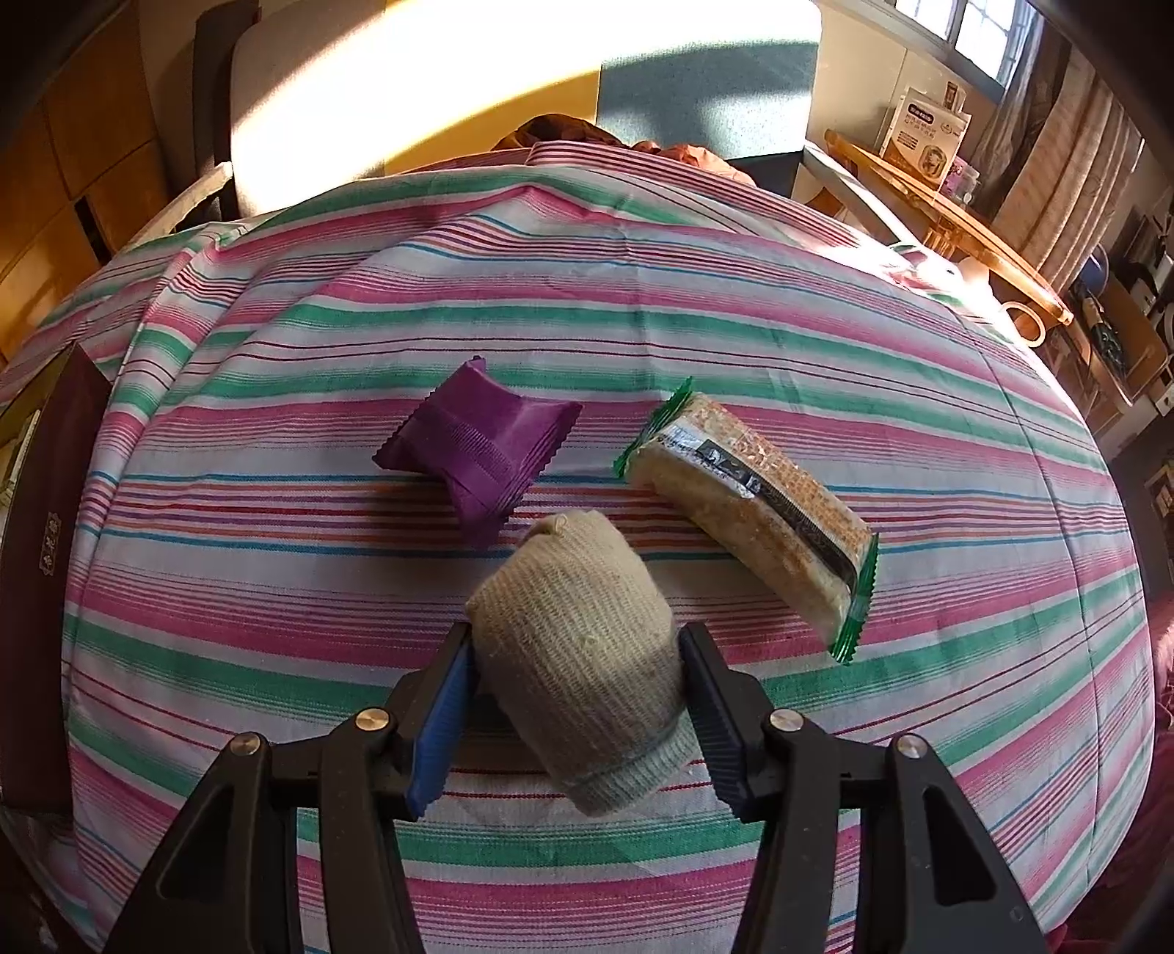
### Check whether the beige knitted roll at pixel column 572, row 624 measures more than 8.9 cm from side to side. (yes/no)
no

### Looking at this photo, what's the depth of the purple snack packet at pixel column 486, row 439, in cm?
The depth is 13.4 cm.

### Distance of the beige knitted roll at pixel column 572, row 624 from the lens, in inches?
Maybe 4.1 in.

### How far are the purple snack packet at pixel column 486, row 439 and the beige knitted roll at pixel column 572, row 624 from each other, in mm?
63 mm

